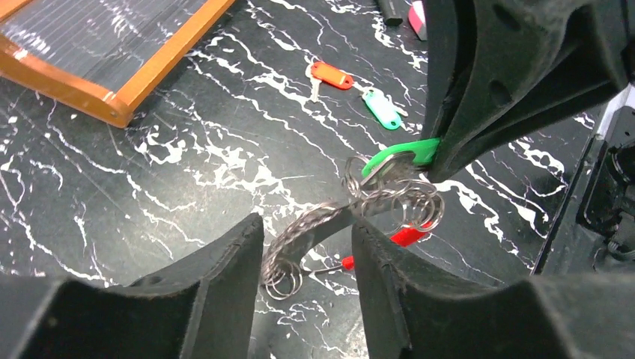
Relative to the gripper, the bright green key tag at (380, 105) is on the right.
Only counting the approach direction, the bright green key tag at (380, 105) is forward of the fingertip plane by 201 mm.
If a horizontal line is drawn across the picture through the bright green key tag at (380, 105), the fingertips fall below it.
